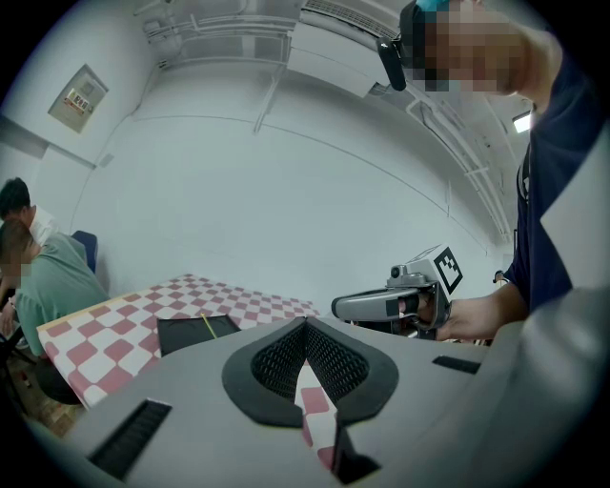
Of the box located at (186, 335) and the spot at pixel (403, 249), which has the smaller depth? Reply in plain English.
The box located at (186, 335) is nearer the lens.
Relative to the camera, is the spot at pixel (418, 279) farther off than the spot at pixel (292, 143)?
nope
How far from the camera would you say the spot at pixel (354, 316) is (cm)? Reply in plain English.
15 centimetres from the camera.
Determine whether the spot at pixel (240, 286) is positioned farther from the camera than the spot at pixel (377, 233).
nope
